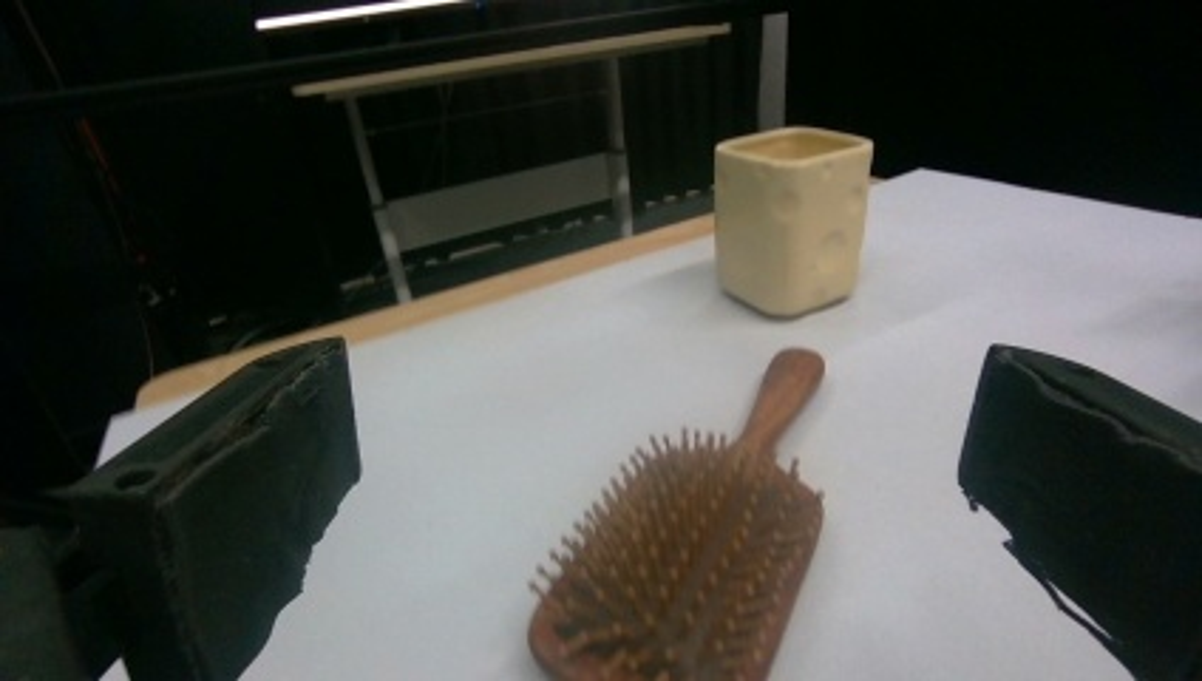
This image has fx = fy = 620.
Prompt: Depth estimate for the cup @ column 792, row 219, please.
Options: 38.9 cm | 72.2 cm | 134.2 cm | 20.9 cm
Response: 38.9 cm

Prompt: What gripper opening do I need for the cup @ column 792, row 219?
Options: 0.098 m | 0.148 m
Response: 0.098 m

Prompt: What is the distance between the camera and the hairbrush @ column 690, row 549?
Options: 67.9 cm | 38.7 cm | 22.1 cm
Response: 22.1 cm

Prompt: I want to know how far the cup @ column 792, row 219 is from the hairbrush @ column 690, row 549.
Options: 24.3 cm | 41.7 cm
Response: 24.3 cm

